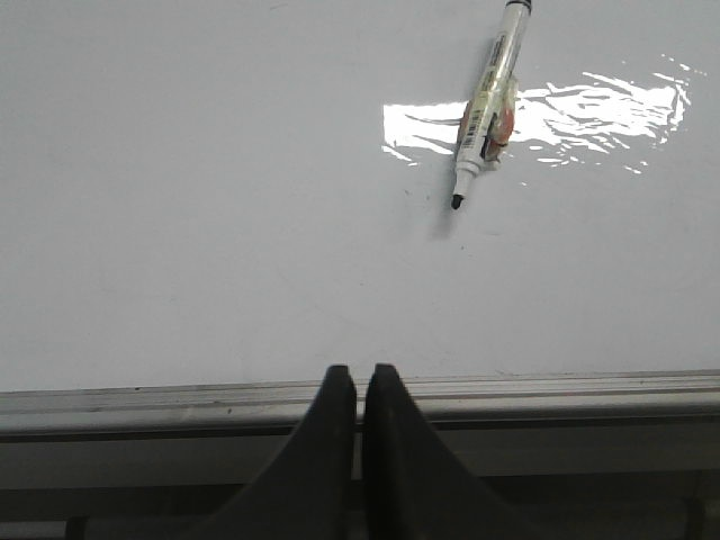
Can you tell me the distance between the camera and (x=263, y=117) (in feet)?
1.09

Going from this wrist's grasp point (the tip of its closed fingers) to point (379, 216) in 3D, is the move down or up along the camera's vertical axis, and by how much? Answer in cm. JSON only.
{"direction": "up", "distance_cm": 5.1}

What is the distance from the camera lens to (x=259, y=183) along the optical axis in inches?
12.61

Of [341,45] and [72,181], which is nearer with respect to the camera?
[72,181]

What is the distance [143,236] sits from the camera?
311 millimetres

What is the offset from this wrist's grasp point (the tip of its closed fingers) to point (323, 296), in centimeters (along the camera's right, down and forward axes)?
(-2.0, -0.6, 18.5)

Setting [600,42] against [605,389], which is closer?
[605,389]

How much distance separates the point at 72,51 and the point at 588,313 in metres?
0.34

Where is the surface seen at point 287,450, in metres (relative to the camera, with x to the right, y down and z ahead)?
(-0.010, 0.029, 0.080)

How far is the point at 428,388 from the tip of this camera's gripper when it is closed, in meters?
0.18

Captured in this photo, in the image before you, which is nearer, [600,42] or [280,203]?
[280,203]

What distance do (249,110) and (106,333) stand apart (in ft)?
0.49

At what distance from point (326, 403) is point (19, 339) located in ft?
0.88

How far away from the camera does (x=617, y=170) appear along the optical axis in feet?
1.05

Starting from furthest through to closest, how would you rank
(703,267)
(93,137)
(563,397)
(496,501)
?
1. (93,137)
2. (703,267)
3. (563,397)
4. (496,501)

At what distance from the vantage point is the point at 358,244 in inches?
12.20

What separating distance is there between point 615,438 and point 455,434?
8.5 centimetres

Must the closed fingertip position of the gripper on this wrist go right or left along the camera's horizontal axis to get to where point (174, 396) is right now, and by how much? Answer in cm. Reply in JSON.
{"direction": "left", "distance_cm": 9.5}

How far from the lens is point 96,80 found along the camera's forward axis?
33.9 cm

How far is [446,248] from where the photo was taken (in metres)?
0.31

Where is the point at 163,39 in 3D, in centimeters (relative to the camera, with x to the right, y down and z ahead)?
(-12.2, -12.9, 34.7)

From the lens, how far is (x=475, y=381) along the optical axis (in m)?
0.29

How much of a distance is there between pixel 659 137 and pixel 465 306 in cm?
15.5

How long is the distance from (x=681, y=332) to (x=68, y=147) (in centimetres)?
35.6

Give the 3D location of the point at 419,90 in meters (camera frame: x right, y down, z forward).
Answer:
(0.035, -0.095, 0.337)

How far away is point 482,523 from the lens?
6.5 centimetres

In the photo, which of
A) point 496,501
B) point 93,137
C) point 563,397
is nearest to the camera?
point 496,501
